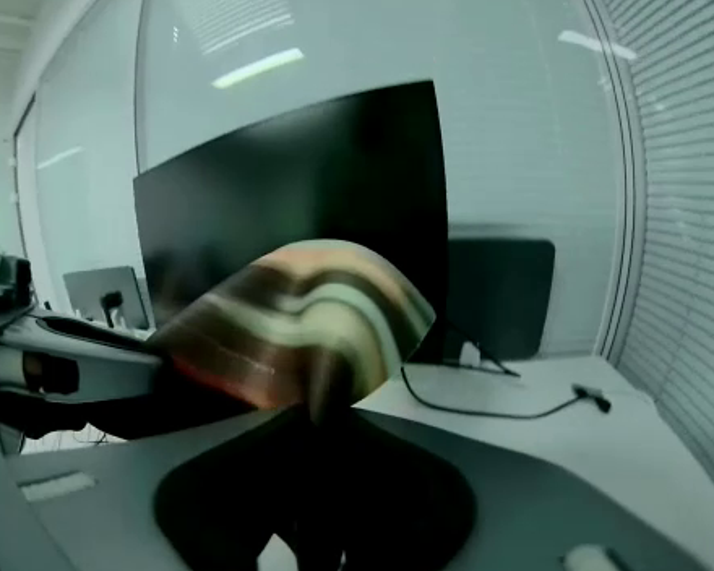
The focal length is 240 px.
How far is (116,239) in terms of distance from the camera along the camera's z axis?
26.13 inches

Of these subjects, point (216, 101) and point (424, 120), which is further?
point (216, 101)

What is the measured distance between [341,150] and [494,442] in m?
0.478

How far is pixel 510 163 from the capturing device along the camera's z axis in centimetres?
43.9

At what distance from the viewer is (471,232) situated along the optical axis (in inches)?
19.24

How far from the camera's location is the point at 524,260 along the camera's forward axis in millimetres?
444

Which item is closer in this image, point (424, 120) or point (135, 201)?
point (424, 120)

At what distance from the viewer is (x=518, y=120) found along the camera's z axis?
409 millimetres

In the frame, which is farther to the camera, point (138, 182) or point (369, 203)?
point (138, 182)

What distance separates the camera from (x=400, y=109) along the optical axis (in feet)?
0.947

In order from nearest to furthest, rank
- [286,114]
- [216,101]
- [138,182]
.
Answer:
1. [286,114]
2. [138,182]
3. [216,101]

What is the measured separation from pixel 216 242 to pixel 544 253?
0.626 m

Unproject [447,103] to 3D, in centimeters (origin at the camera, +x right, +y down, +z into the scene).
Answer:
(18.9, -36.7, 42.6)

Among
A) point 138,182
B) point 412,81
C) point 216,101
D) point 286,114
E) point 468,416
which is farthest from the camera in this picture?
point 216,101

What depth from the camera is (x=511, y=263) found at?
45.1cm

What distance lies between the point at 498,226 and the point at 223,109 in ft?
2.328

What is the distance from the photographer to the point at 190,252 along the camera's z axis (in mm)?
423

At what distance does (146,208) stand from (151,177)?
0.072 metres

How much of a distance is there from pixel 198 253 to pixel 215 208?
9.9 centimetres

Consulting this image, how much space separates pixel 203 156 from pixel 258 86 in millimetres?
265

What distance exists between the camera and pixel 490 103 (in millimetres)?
410

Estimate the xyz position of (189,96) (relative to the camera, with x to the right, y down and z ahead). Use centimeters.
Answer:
(-45.1, -53.9, 49.4)

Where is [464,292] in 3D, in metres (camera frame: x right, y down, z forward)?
(0.219, 0.014, 0.484)
